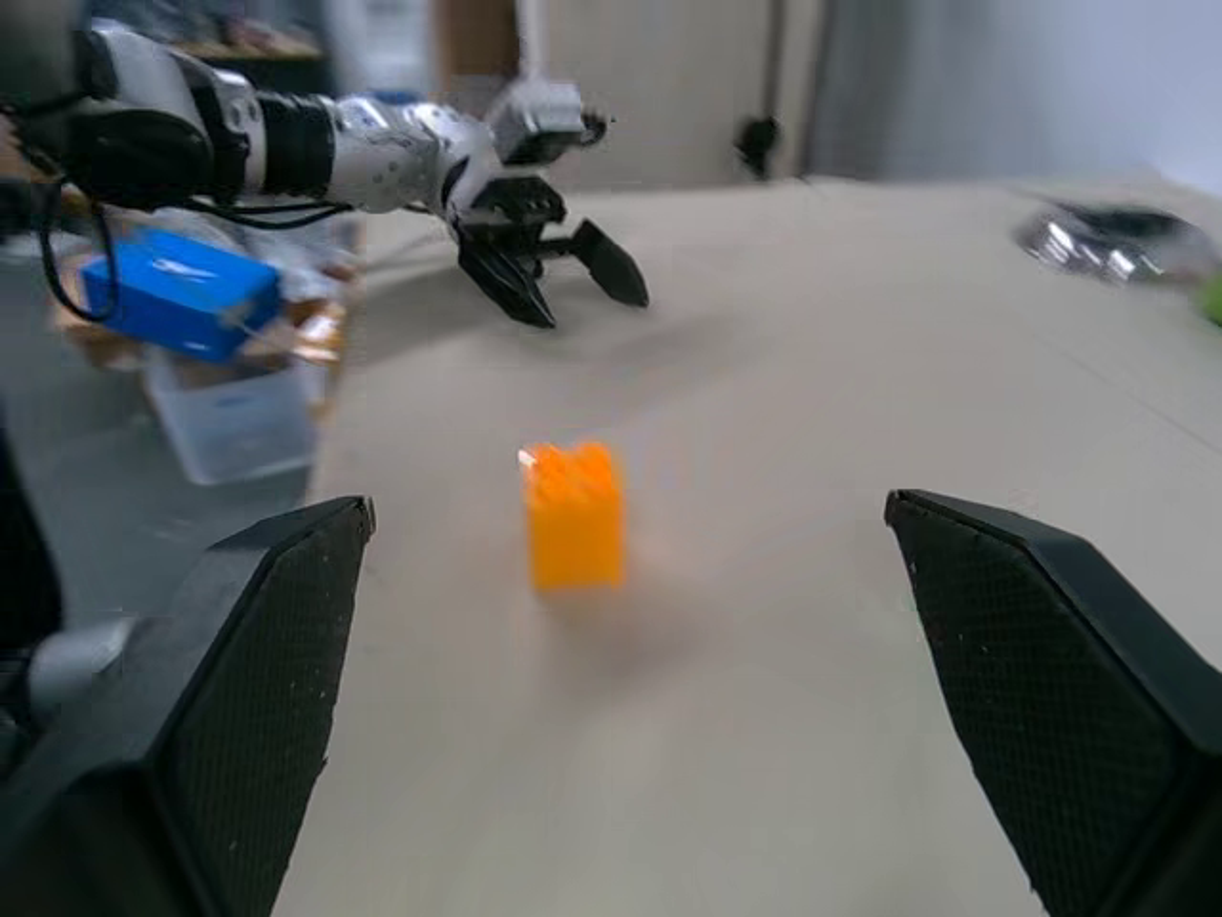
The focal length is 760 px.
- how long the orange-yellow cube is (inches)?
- Approximately 1.8 inches.
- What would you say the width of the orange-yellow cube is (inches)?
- Approximately 1.2 inches.
